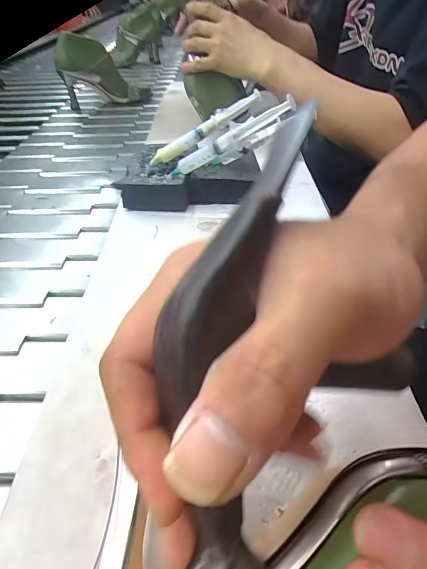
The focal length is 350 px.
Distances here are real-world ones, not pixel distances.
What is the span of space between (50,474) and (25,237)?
36.9cm

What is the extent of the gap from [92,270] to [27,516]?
27.5 cm

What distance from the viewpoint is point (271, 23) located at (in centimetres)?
63.8

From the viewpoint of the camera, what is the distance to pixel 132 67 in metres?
1.40

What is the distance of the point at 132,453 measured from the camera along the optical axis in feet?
0.34

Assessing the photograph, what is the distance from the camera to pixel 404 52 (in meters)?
0.57

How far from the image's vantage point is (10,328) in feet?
1.17

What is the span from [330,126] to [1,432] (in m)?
0.54

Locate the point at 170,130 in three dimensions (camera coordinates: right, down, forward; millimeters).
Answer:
(-94, -333, 760)

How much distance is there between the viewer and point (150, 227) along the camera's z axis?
15.43 inches

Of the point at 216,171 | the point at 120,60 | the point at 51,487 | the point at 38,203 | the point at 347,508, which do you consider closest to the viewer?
the point at 347,508

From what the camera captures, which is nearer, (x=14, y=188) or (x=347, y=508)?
(x=347, y=508)

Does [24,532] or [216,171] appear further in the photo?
[216,171]

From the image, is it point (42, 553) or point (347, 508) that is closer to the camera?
point (347, 508)

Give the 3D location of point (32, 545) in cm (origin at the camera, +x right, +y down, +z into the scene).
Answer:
(-9.1, 13.1, 17.7)

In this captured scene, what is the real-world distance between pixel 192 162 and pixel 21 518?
34.3 cm

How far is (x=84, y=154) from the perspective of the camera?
0.70 meters

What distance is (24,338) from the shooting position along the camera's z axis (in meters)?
0.35

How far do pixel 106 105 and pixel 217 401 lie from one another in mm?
1062

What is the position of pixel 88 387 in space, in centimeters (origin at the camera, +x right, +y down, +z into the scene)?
(-8.8, 7.2, 24.5)

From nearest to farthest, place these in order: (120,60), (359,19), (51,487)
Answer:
(51,487) → (359,19) → (120,60)

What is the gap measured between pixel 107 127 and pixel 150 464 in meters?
0.86

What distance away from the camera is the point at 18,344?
0.34m
